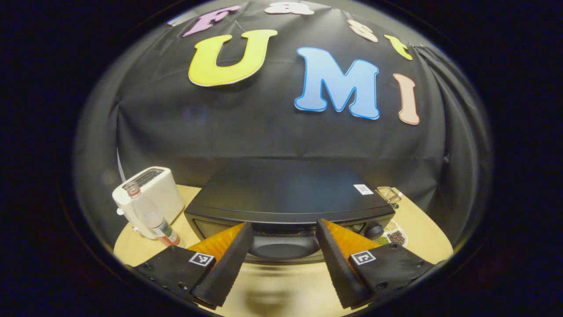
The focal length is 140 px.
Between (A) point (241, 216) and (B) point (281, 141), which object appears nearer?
(A) point (241, 216)

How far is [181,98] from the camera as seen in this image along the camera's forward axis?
38.3 centimetres

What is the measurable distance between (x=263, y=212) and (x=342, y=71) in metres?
0.567

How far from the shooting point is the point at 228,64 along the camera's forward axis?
365mm

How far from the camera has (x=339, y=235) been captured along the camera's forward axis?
0.349 feet

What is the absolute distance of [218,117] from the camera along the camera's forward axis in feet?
1.400

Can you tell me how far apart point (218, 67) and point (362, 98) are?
552mm

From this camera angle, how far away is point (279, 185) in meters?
0.258

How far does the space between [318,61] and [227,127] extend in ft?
1.414

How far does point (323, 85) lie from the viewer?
40.7cm

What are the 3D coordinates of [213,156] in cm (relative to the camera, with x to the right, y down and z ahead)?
(-25.6, -2.2, 47.8)

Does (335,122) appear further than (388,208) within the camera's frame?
Yes

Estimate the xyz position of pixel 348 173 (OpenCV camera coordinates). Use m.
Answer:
(0.164, 0.034, 0.321)

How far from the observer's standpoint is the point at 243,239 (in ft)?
0.366

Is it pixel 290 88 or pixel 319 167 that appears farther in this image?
pixel 290 88

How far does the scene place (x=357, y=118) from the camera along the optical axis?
44.7 centimetres

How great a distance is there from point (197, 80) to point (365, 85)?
0.639 meters
